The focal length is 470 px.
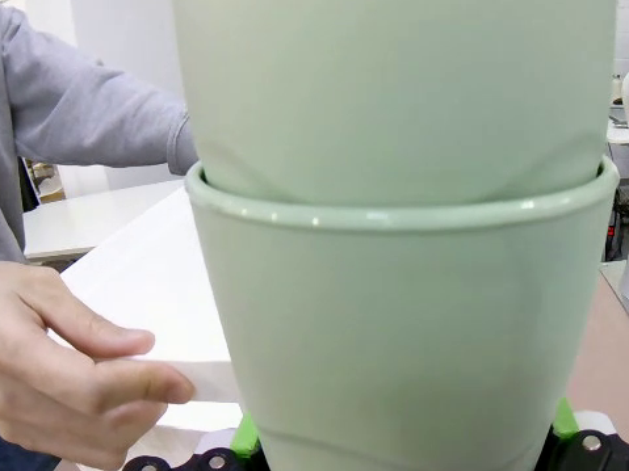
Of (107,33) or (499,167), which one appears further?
(107,33)

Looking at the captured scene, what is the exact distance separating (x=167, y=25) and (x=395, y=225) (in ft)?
8.778

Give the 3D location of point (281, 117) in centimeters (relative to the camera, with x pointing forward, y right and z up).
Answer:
(6.2, -0.5, 1.6)

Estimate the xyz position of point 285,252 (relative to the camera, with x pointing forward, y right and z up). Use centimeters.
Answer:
(6.7, -0.4, -0.2)

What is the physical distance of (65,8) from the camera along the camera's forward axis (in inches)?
63.43

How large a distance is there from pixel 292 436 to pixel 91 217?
1561mm

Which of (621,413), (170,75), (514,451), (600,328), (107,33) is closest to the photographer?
(514,451)

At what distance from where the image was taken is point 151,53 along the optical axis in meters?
2.204

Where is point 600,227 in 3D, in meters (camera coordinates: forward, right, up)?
(0.067, 0.046, 0.002)

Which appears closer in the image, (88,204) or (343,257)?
(343,257)

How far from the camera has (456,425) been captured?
7.4 centimetres

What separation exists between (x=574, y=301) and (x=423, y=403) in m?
0.031

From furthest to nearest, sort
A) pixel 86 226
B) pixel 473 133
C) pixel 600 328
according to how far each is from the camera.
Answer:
pixel 86 226, pixel 600 328, pixel 473 133

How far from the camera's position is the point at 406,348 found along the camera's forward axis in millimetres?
68

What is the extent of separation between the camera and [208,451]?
4.04 inches

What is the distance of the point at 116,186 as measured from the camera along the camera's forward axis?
5.912ft

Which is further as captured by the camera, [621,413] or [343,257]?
[621,413]

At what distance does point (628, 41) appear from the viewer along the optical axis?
2683 mm

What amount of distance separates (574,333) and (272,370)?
0.055 metres

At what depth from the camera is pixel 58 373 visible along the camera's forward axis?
0.522ft

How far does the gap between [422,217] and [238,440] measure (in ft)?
0.261

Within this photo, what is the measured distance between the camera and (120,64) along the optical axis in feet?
6.383
